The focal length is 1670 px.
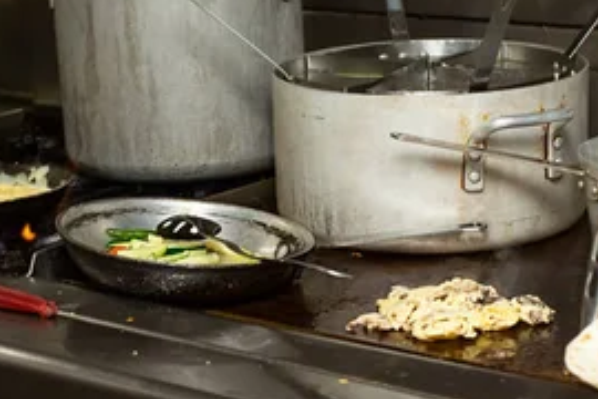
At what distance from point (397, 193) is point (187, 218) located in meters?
0.26

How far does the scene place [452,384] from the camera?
1533mm

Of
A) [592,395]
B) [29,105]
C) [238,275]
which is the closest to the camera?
[592,395]

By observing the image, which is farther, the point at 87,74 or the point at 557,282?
the point at 87,74

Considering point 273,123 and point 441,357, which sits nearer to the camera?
point 441,357

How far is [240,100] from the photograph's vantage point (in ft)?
7.34

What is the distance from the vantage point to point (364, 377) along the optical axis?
1559mm

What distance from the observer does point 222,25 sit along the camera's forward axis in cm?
219

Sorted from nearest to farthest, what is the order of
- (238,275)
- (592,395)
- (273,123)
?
1. (592,395)
2. (238,275)
3. (273,123)

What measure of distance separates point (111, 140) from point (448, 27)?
0.52 metres

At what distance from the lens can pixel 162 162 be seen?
2.23 meters

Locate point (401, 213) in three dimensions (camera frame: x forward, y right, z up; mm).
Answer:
(1919, 118, -17)

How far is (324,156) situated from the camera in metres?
1.94

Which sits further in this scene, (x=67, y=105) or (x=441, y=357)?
(x=67, y=105)

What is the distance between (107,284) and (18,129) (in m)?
0.92

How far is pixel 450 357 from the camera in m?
1.61

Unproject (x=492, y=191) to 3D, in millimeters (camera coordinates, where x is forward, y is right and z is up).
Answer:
(1916, 221, 9)

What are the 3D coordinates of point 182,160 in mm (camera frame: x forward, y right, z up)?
(2230, -155, 52)

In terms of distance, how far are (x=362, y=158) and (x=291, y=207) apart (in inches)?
5.9

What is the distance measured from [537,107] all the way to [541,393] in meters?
0.49

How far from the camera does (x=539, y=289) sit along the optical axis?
1834mm

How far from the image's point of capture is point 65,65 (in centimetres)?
229

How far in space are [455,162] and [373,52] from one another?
33 centimetres
